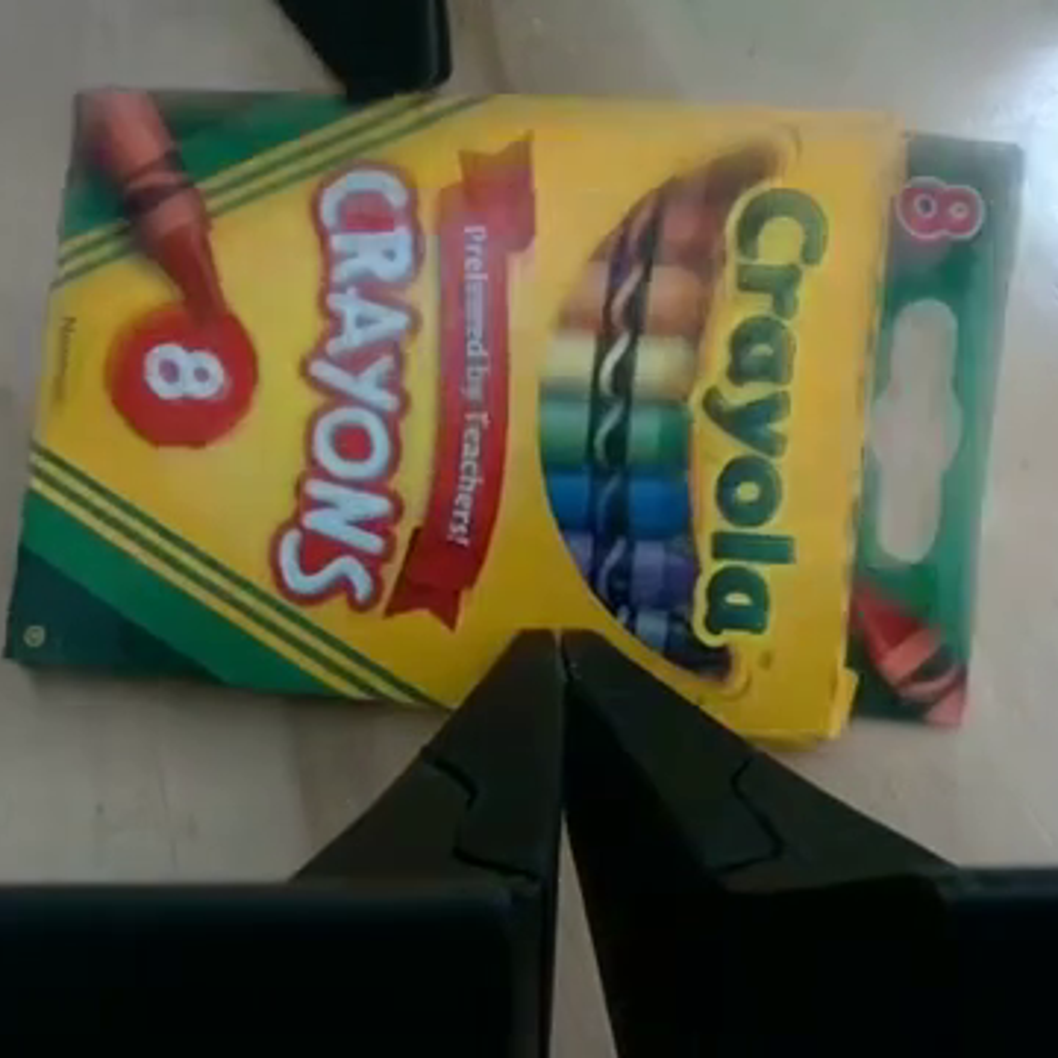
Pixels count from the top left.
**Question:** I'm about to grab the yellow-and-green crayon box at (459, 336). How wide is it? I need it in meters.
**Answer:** 0.093 m

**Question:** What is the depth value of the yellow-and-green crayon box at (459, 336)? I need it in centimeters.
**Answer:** 10.8 cm

